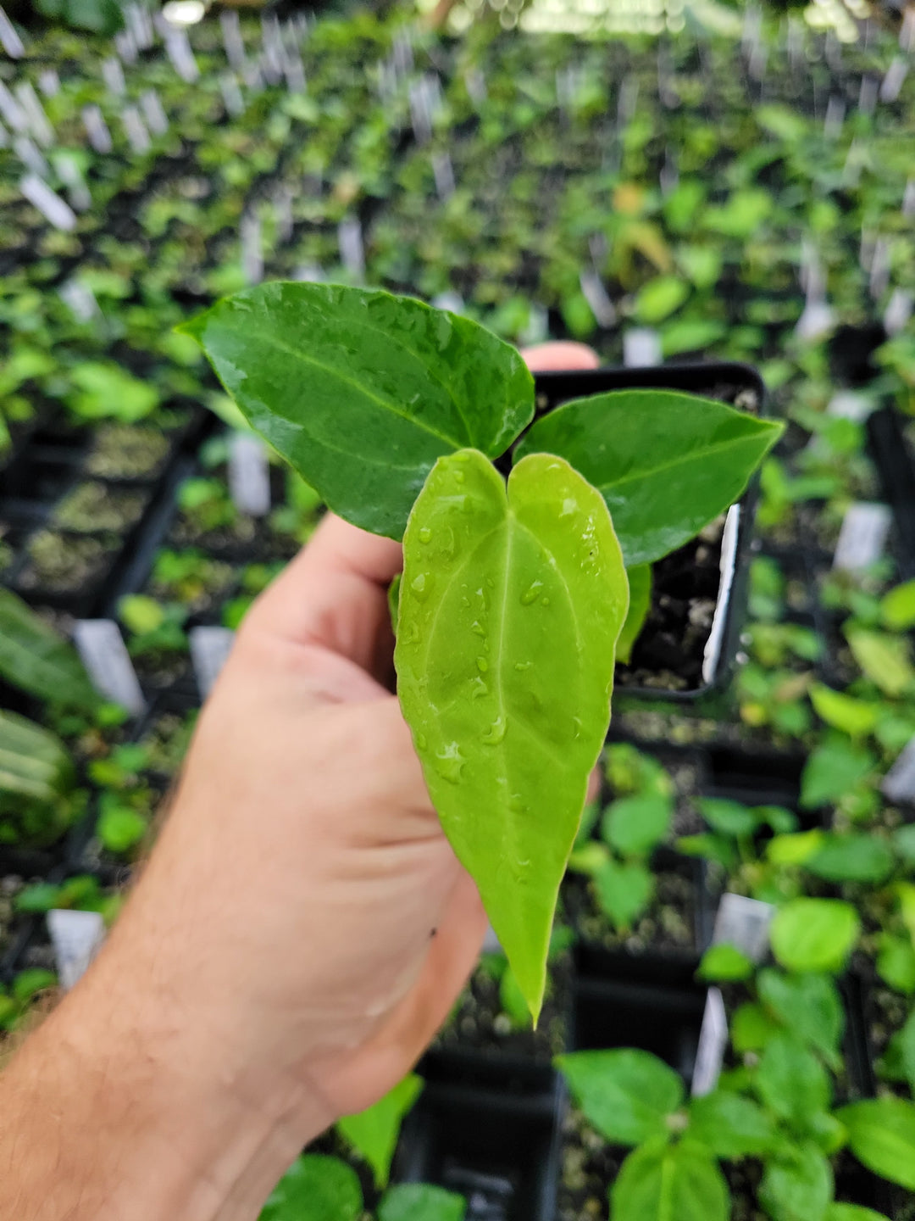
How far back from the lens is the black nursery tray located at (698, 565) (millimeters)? Around 331 millimeters.
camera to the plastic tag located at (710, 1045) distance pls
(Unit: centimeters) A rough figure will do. Roughly 38 centimeters.
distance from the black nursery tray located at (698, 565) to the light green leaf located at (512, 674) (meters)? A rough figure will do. It comes to 0.13 meters.
